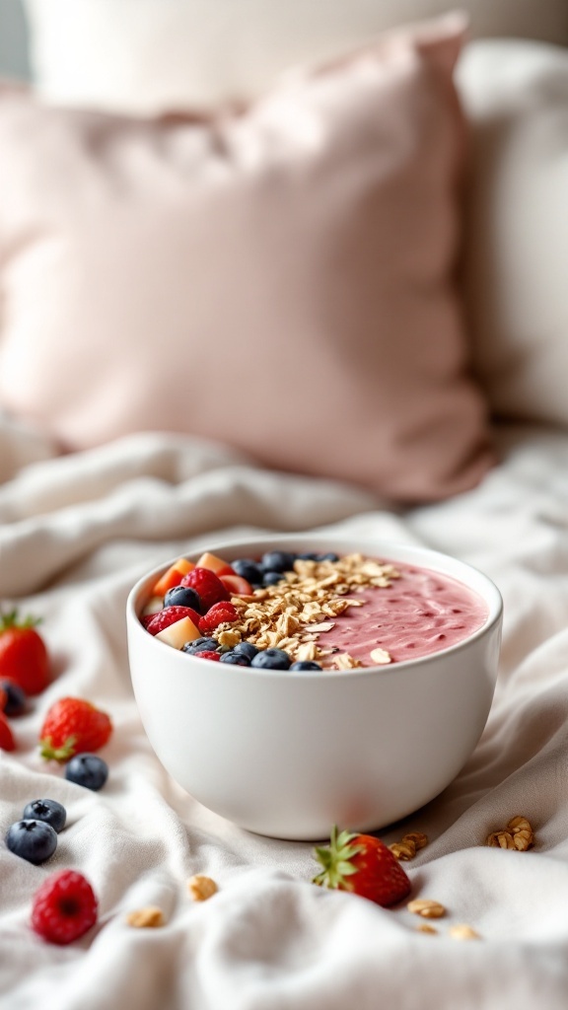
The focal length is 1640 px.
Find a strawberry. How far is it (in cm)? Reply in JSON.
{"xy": [362, 869], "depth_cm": 55.4}
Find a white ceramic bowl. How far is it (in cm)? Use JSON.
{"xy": [318, 717], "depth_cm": 56.6}
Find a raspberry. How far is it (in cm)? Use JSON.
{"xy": [64, 907], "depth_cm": 54.3}
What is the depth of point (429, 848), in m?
0.60
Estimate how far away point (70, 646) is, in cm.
76.5
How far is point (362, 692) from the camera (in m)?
0.56
